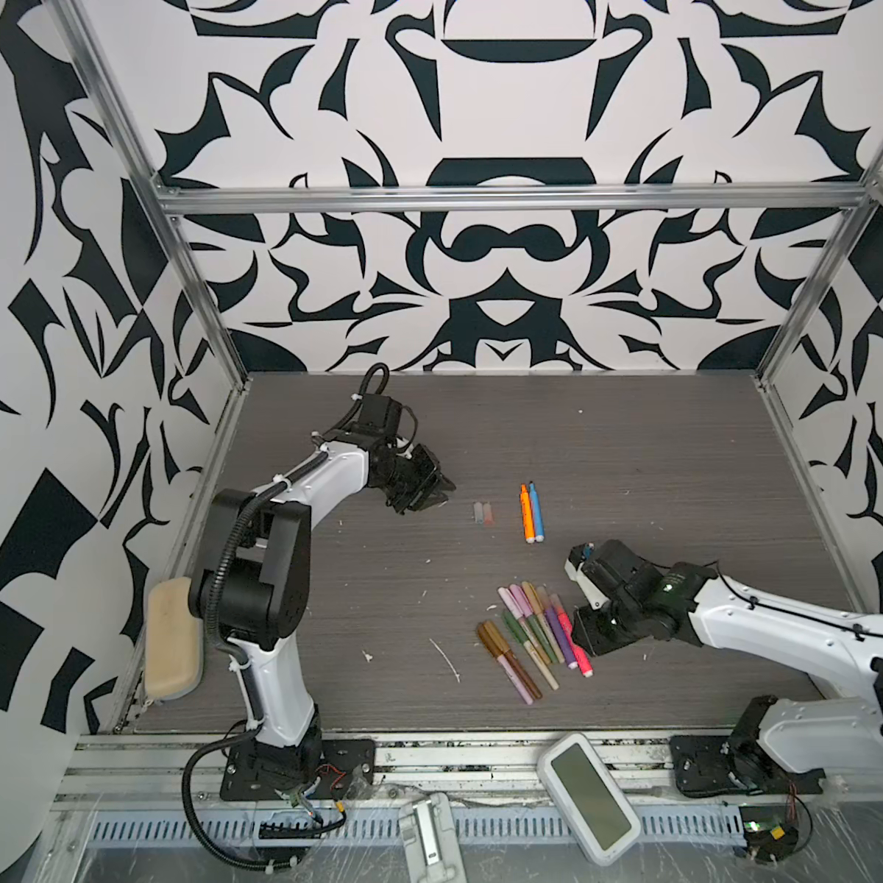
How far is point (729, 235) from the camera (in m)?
1.028
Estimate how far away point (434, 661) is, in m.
0.852
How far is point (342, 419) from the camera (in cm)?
79.4
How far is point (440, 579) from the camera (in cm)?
93.1
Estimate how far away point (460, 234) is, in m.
1.023
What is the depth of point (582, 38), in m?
0.784
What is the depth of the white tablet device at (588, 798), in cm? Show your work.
Endpoints: (561, 817), (615, 780)
Real span: about 8.0 cm
Span in the image = sqrt((615 - 561)^2 + (817 - 780)^2) = 65 px
Focal length: about 560 px
Depth = focal length * real span / span in the image = 560 * 8.0 / 65 = 68.9 cm
